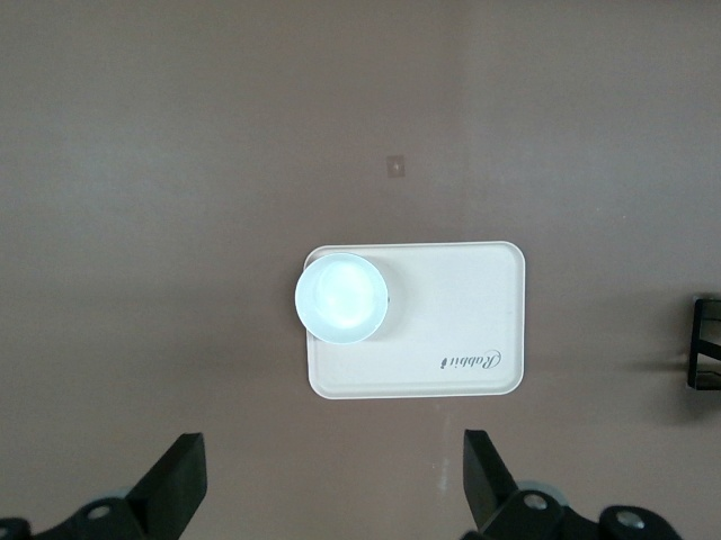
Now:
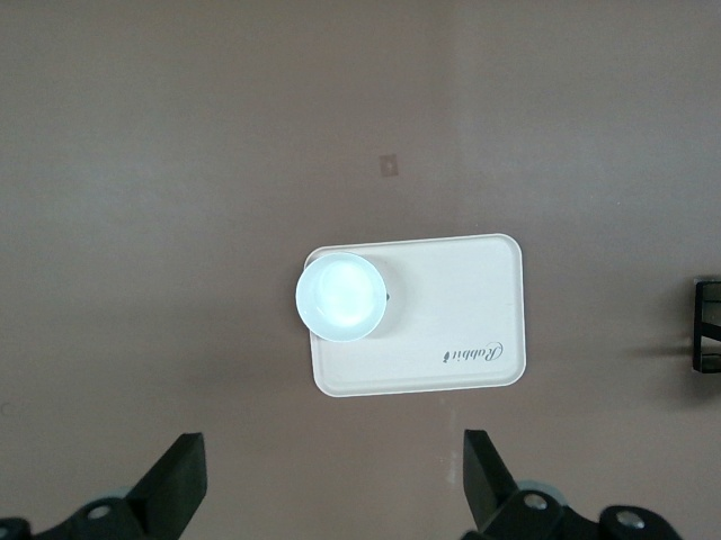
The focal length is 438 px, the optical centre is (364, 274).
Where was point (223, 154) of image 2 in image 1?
[226, 145]
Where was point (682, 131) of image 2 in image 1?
[691, 147]
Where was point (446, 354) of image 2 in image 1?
[444, 361]
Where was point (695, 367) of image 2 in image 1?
[690, 383]
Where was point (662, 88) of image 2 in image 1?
[674, 103]
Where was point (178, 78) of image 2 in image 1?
[183, 64]
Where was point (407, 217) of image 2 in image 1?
[411, 220]
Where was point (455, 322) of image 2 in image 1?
[455, 328]
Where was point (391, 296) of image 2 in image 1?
[392, 299]
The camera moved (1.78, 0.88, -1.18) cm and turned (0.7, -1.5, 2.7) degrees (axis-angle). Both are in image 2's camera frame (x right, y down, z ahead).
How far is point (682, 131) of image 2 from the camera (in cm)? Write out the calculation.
In image 1: (691, 147)
Lens distortion: small
Corrected for the turn = (691, 147) rotated by (-0.7, 1.5, -2.7) degrees = (702, 135)
Disparity in x = 702 - 682 = 20 px
Pixels from centre = 702 - 364 = 338 px
Depth = (focal length * move right - pixels from centre * move ahead) / disparity = (438 * 1.78 - 338 * (-1.18)) / 20 = (779.64 - (-398.84)) / 20 = 1178.48 / 20 = 58.9 cm
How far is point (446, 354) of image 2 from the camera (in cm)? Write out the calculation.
In image 1: (444, 361)
Lens distortion: small
Corrected for the turn = (444, 361) rotated by (-0.7, 1.5, -2.7) degrees = (460, 363)
Disparity in x = 460 - 446 = 14 px
Pixels from centre = 460 - 364 = 96 px
Depth = (focal length * move right - pixels from centre * move ahead) / disparity = (438 * 1.78 - 96 * (-1.18)) / 14 = (779.64 - (-113.28)) / 14 = 892.92 / 14 = 63.8 cm
